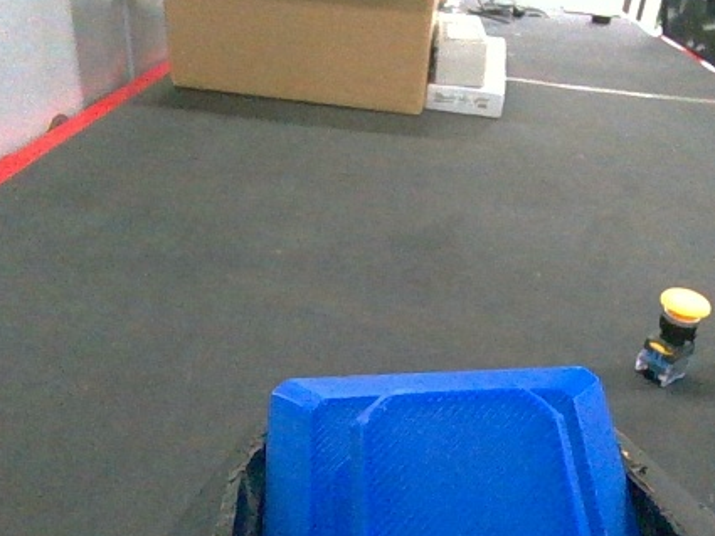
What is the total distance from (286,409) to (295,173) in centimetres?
89.0

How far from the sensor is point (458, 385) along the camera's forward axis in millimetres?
84

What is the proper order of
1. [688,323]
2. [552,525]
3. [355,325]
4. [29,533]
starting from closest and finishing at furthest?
[552,525]
[29,533]
[688,323]
[355,325]

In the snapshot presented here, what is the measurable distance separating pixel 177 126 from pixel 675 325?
81.8cm

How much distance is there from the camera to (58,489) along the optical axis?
1.467ft

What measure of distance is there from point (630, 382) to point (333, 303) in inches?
11.11

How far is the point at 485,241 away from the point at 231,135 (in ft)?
1.536

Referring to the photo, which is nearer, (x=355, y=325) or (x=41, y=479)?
(x=41, y=479)

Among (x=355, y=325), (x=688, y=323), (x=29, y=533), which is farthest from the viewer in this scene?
(x=355, y=325)

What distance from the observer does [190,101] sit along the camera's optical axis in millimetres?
1208

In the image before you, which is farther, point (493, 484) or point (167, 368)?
point (167, 368)

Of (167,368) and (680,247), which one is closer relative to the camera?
(167,368)

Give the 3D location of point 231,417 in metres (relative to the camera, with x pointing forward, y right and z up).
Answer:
(0.519, -0.096, -0.115)

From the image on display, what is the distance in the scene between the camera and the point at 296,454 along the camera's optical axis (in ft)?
0.266

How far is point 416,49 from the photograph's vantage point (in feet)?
3.846

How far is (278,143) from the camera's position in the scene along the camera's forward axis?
105.8 cm

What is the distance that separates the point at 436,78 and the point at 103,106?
1.895ft

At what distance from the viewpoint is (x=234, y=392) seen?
54.5 centimetres

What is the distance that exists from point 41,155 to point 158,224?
27.5 cm

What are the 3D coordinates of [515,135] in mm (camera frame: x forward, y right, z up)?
(1177, 272, 228)

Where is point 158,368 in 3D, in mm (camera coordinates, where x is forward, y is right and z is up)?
(564, -163, -84)

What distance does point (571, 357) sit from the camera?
1.983 ft

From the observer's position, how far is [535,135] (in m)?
1.186
